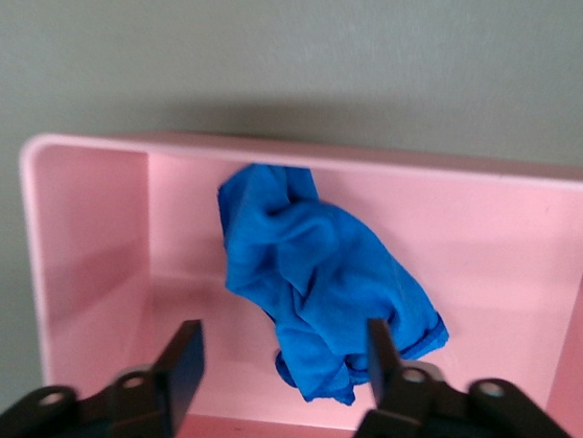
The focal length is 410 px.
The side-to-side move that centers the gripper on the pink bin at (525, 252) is 15.7 cm to the right.
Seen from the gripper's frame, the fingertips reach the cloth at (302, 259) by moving 0.7 cm to the right, 1.0 cm up and 7.3 cm forward.
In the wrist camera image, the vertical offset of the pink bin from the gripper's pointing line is 0.4 cm up.
